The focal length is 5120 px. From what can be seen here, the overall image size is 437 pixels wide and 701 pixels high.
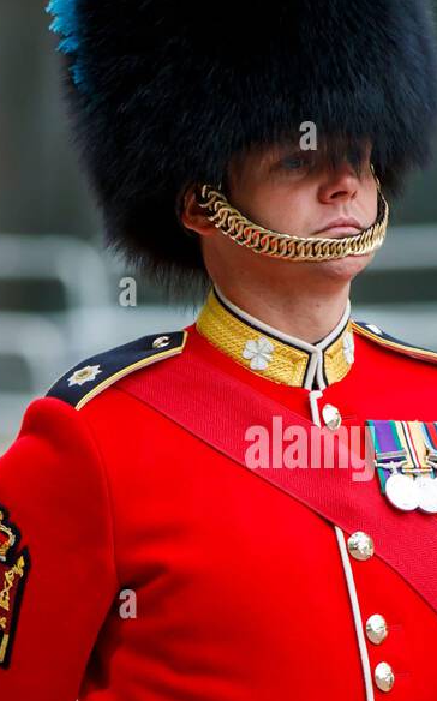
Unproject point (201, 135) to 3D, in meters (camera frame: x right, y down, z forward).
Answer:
(-0.02, -0.25, 5.84)

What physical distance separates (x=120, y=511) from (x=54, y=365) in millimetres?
14364

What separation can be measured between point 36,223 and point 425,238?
431 cm

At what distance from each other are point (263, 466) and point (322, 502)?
78 mm

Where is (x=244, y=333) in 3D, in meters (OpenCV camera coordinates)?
(0.03, -0.02, 5.95)

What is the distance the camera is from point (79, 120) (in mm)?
6160

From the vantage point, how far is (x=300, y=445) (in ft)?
19.3

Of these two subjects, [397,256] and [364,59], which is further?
[397,256]

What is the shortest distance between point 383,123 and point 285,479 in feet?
1.49

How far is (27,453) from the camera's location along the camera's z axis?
574cm

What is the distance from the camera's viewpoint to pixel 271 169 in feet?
19.0

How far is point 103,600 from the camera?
5689 millimetres

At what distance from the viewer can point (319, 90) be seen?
585 centimetres

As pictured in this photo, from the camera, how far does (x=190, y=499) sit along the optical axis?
571 centimetres

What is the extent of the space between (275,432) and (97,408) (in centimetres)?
21

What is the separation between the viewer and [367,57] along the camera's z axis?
596 cm

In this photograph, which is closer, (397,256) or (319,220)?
(319,220)

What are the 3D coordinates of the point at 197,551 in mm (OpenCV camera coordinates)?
(-23, 222, 5665)

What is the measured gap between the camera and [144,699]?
225 inches

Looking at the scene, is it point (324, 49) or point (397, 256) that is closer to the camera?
point (324, 49)

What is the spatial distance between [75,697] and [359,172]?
680 millimetres
